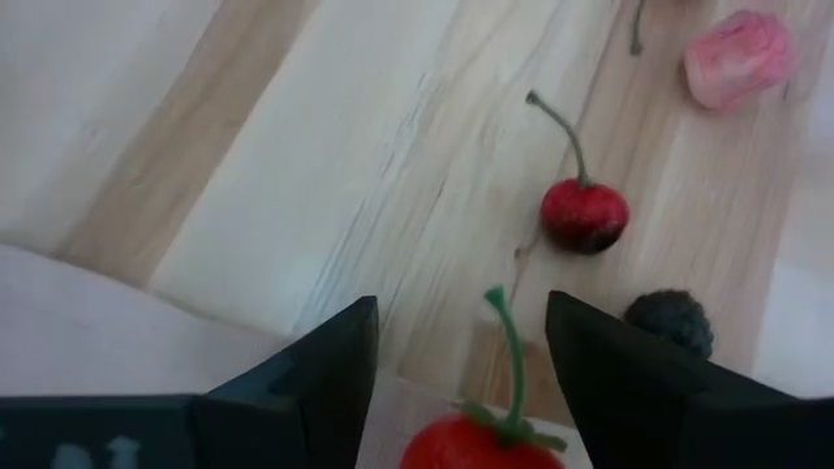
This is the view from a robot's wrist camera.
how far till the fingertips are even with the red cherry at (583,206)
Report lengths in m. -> Approx. 0.019 m.
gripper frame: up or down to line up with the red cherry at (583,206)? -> To aim directly at the red cherry at (583,206), the end effector must shift, in its own frame, up.
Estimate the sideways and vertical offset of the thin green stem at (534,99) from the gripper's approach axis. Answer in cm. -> The gripper should go 2.8 cm to the right and 5.1 cm up.
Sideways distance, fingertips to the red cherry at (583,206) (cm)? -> From here, 3.6 cm to the right.
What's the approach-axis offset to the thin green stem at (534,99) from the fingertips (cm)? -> The thin green stem at (534,99): 5.3 cm.
